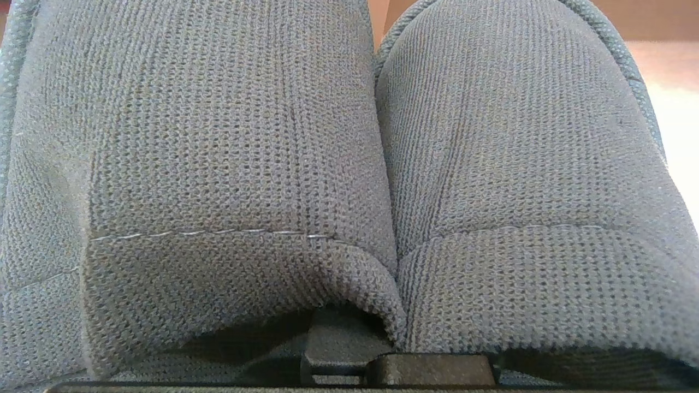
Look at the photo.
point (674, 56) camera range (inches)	31.3
